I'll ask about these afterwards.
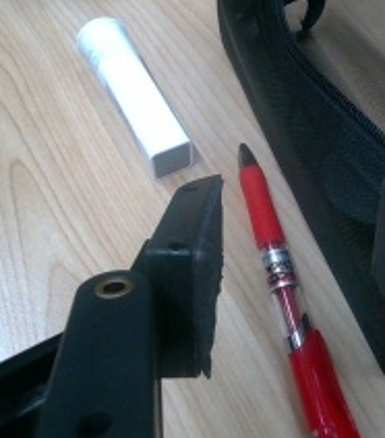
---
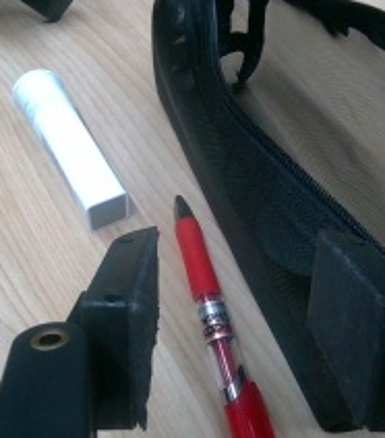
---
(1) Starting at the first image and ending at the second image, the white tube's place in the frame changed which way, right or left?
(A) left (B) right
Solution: (A) left
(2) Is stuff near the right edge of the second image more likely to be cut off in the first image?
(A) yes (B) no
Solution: (A) yes
